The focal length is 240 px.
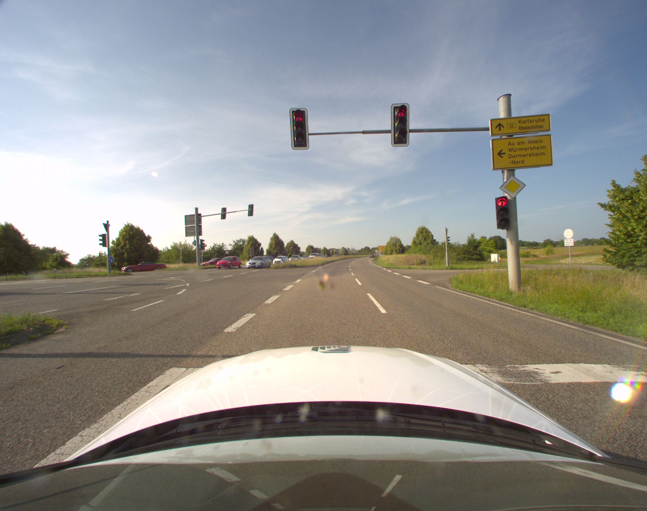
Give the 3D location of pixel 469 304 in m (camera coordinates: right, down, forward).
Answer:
(4.25, 1.50, 7.29)

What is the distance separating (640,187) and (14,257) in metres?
61.2

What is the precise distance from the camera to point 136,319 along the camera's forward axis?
19.4ft

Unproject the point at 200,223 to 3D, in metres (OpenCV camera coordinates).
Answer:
(-15.50, -3.64, 29.45)

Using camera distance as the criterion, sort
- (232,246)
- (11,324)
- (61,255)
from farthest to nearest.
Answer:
1. (232,246)
2. (61,255)
3. (11,324)

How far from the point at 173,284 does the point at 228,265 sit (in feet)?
51.7

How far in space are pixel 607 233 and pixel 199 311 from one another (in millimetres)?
19501

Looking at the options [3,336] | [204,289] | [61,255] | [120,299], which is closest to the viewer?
[3,336]

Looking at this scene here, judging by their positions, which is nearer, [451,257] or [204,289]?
[204,289]

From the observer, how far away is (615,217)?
12127 millimetres

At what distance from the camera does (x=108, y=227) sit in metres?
21.2

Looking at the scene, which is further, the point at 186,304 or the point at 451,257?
the point at 451,257

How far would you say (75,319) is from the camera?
238 inches

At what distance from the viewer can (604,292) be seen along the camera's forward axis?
267 inches

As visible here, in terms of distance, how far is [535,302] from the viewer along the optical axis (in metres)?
7.04

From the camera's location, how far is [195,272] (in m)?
23.5

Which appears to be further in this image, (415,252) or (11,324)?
(415,252)

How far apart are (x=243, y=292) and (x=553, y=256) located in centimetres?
6408

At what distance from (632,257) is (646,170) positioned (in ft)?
12.9

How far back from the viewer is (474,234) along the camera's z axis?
95.0ft

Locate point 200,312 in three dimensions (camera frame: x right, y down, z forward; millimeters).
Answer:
(-3446, 1555, 6550)

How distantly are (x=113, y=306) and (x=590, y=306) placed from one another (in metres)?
13.2

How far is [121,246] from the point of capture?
3720cm
